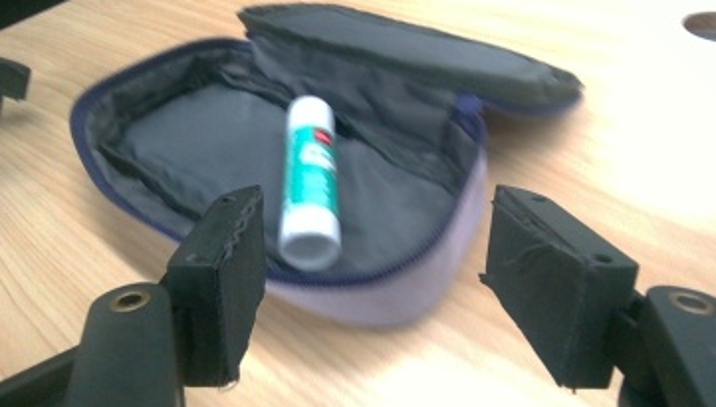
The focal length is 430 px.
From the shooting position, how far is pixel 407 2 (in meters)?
0.369

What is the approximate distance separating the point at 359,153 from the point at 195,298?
175 mm

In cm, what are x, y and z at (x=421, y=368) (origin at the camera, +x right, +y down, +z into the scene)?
(2.4, 6.3, 16.7)

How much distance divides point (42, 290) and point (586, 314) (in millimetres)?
230

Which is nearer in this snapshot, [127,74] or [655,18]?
[127,74]

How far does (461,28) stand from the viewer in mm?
334

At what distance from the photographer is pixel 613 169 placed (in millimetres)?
227

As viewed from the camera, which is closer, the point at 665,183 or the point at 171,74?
the point at 665,183

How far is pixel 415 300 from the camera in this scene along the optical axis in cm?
17.4

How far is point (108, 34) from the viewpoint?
375 mm

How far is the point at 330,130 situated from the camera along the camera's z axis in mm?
222

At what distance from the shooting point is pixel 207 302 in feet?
0.225

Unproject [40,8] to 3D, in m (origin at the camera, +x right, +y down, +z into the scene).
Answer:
(-0.354, -0.217, 0.457)

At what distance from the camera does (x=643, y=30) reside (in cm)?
31.2

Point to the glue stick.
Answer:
(312, 177)

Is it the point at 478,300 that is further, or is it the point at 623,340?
the point at 478,300

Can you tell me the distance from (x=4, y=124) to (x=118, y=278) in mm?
191

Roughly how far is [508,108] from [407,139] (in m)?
0.054
